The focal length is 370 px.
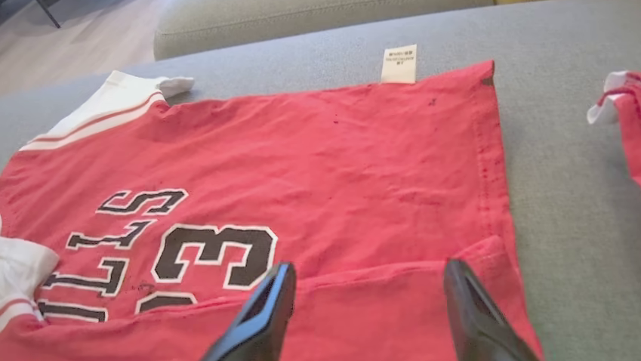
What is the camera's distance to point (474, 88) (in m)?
0.240

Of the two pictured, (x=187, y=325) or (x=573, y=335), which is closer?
(x=573, y=335)

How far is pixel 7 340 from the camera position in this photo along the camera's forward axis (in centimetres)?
21.6

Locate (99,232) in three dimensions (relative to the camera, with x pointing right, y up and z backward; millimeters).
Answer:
(-153, -37, -272)

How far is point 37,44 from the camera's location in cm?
190.6

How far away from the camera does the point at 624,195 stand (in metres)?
0.192

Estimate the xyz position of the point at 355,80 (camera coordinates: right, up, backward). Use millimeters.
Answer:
(31, 83, -328)

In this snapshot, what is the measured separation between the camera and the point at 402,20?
407 millimetres

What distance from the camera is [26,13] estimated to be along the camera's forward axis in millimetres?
2330

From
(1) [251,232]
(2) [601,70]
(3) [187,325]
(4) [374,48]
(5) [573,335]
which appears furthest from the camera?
(4) [374,48]

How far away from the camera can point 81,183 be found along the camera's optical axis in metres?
0.309

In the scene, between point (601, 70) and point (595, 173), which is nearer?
point (595, 173)

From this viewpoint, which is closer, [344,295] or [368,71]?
[344,295]

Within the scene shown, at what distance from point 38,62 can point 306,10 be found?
5.378ft

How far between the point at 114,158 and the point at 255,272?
0.578 ft

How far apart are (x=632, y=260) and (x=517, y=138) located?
10.2 cm

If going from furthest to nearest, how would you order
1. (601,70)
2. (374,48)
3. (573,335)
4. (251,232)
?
(374,48) > (601,70) > (251,232) > (573,335)

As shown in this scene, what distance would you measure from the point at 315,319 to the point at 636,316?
15.6 centimetres

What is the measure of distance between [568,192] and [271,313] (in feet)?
0.643

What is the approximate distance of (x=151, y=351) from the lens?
0.197m

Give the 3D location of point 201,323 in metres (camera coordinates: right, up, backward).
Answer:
(-0.064, -0.077, -0.199)

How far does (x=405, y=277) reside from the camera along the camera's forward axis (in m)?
0.174

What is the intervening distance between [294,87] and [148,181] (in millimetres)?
142
